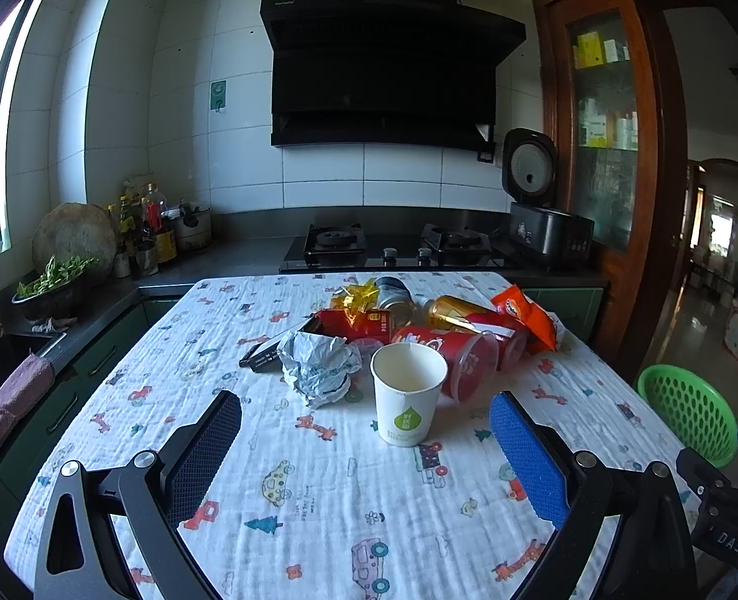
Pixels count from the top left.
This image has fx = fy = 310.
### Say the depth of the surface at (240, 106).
98.8 centimeters or so.

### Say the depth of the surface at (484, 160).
117.4 centimeters or so.

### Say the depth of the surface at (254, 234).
119.2 centimeters or so.

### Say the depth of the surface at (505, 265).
90.6 centimeters or so.

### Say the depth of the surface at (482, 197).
124.1 centimeters or so.

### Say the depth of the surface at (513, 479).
22.6 centimeters or so.

